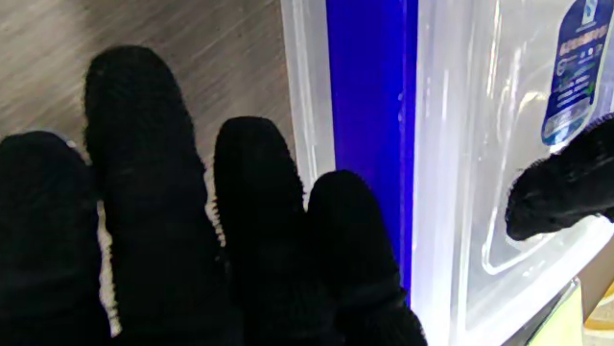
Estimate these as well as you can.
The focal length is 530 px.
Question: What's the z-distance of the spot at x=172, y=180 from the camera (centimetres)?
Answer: ~9.2cm

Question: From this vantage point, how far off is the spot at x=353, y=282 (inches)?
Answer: ~4.3in

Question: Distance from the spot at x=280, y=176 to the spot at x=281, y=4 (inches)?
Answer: ~3.1in

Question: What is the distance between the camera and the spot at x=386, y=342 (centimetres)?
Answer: ~10.6cm

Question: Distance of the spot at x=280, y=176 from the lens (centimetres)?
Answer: ~11.4cm

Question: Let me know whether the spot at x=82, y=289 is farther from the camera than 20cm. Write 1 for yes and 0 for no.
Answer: 0

